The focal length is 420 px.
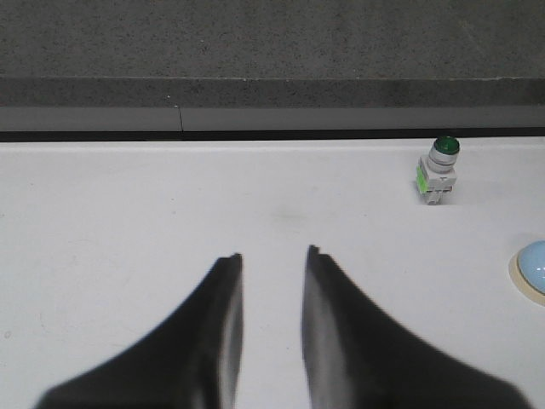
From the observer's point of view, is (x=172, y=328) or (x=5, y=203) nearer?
(x=172, y=328)

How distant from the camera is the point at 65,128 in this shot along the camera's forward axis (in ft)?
1.725

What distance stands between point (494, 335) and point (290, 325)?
180mm

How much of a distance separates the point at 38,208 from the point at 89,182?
0.058 meters

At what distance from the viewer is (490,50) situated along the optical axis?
1.692ft

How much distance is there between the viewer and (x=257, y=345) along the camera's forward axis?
1.201 feet

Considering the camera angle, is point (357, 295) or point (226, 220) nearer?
point (357, 295)

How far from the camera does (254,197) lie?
0.478m

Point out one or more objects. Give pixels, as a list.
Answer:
- bell [533, 267]

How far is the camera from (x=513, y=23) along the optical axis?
1.846 ft

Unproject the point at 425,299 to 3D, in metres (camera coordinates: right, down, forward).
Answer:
(0.144, 0.108, 0.398)

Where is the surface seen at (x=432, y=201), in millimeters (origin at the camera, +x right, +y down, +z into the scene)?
(180, 18, 474)

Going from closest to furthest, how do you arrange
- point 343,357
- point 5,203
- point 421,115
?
1. point 343,357
2. point 5,203
3. point 421,115

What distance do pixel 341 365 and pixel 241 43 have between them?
0.492 metres

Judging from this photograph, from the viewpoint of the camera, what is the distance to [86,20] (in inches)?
21.32

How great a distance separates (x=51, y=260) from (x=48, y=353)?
95 millimetres

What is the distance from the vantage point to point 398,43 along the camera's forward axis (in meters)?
0.526

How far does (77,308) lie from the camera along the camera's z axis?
0.385 meters
